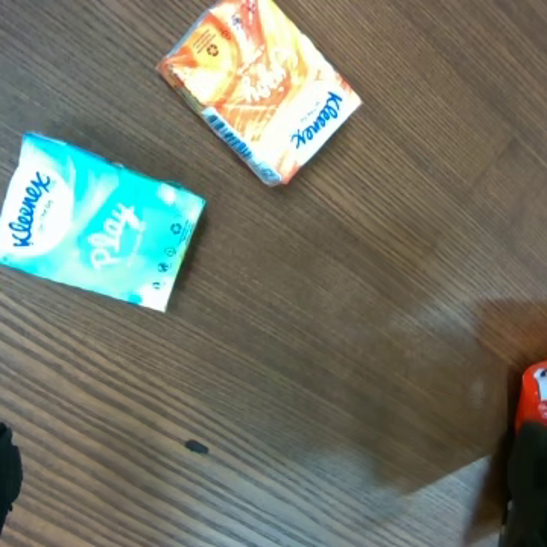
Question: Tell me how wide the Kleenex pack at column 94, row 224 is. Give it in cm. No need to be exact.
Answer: 7 cm

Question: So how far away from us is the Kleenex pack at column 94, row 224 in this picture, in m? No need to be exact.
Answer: 0.19 m

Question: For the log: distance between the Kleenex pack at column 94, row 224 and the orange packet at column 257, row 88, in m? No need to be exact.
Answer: 0.09 m

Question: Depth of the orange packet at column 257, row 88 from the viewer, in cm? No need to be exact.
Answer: 20 cm

